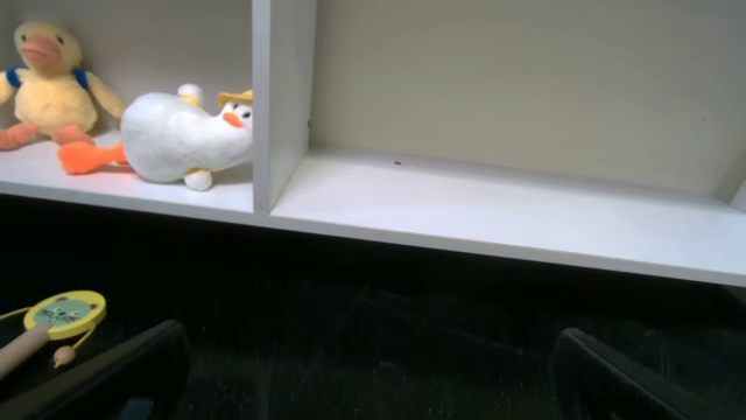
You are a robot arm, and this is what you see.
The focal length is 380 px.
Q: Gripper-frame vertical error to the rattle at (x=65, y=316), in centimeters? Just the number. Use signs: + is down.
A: 14.5
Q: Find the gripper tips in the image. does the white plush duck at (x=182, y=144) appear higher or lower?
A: higher
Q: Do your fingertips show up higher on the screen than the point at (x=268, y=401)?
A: yes
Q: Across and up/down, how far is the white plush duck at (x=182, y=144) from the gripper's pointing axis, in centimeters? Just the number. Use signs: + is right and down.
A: -16.4, 2.7
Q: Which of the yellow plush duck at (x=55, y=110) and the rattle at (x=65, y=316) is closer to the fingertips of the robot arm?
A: rattle
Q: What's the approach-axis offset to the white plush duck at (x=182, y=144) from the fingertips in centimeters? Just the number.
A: 23.4
